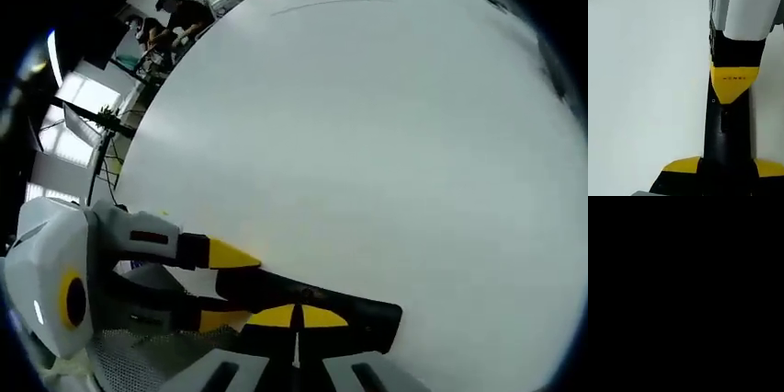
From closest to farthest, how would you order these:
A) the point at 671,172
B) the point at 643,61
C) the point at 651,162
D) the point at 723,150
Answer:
the point at 671,172, the point at 723,150, the point at 651,162, the point at 643,61

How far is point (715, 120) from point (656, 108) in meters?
0.063

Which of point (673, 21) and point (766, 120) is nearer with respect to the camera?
point (766, 120)

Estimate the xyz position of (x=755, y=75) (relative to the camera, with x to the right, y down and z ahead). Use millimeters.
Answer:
(39, -12, 84)

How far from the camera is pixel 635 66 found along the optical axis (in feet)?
0.646

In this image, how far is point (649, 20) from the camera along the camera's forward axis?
0.235 metres

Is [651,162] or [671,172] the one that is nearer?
[671,172]

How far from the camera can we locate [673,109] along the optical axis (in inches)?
6.27

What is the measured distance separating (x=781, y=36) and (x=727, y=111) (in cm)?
12.4

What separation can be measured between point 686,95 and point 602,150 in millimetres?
120

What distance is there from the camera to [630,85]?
7.33 inches

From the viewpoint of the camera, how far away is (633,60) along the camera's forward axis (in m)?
0.203

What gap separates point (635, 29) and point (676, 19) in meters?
0.071

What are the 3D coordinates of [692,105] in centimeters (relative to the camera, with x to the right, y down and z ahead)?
(0.7, 0.7, 15.6)

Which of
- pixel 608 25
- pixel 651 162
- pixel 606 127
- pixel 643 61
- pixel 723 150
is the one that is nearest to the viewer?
pixel 723 150

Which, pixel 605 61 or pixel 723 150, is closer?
pixel 723 150

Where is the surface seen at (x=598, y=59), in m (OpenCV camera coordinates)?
(-0.147, -0.055, 0.227)

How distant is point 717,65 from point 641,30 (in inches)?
7.50

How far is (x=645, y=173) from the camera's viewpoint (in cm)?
14.0

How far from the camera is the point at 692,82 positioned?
166mm

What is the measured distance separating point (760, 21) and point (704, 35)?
15.0 cm

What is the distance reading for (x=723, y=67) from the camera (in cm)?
8.3

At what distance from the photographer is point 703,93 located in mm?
158
